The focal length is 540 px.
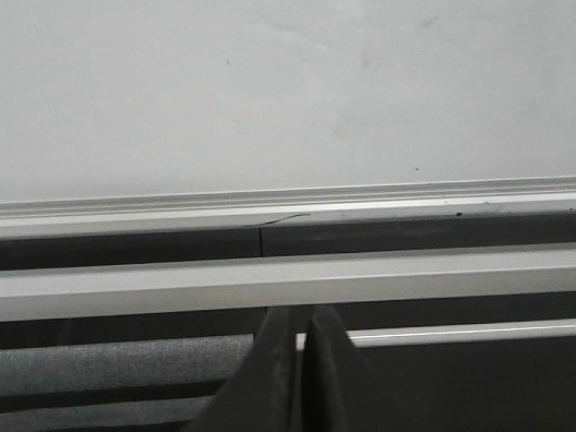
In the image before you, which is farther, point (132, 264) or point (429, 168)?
point (132, 264)

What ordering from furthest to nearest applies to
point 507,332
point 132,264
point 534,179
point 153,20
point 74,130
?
point 507,332 → point 132,264 → point 534,179 → point 74,130 → point 153,20

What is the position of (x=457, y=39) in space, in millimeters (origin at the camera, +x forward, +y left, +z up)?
(213, -68, 71)

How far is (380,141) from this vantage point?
24.1 cm

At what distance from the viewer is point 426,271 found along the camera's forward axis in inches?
11.32

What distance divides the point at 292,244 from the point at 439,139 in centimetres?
9.1

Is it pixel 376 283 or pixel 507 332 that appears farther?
pixel 507 332

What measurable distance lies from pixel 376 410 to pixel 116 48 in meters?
0.18

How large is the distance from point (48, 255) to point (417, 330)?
21.0cm

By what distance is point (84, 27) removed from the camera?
207mm

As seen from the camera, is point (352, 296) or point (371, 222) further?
point (352, 296)

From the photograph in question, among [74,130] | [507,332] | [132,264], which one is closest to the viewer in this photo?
[74,130]

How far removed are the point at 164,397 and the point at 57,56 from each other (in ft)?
0.70

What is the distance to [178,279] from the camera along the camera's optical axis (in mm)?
287

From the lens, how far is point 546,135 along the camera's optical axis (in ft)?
0.79

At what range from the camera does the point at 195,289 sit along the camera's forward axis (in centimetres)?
28.6

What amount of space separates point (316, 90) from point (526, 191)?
117mm

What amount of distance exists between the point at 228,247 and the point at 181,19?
11.7 cm

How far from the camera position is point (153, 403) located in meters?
0.34

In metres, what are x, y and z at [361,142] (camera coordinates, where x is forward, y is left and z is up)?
(0.241, -0.033, 0.033)

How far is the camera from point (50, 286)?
28.1 cm

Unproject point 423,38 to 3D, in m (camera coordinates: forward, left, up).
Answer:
(0.213, -0.055, 0.071)

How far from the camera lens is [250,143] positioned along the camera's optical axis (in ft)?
0.79
